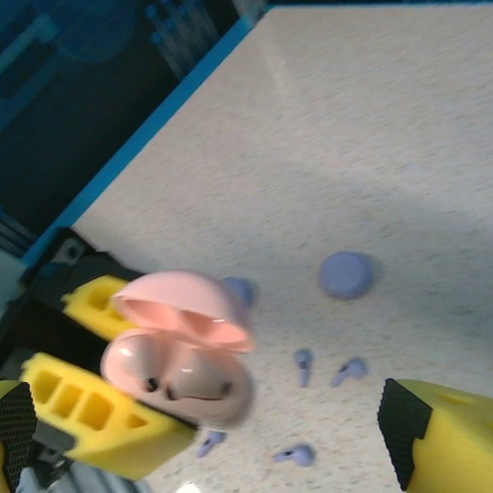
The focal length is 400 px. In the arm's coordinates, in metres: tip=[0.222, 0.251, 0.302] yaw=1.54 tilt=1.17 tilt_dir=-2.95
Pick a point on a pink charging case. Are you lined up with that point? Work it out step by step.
Pink charging case: pixel (176, 364)
Where the gripper would land, going straight down: (246, 424)
Error right in the picture ≈ -0.014 m
Error up in the picture ≈ 0.016 m
Picture right, in the arm's axes = (cos(yaw), sin(yaw)) = (cos(1.54), sin(1.54)) = (0.031, 1.000)
Picture up, in the arm's axes = (-sin(yaw), cos(yaw)) = (-1.000, 0.031)
Move = error right * picture right + error up * picture up = -0.014 * (0.031, 1.000) + 0.016 * (-1.000, 0.031) = (-0.016, -0.014) m
Target = tip + move = (0.222, 0.251) + (-0.016, -0.014) = (0.206, 0.237) m
Length of the move = sqrt((-0.016)^2 + (-0.014)^2) = 0.021 m
Lined up (within 0.02 m)? 0.021 >= 0.02, so no
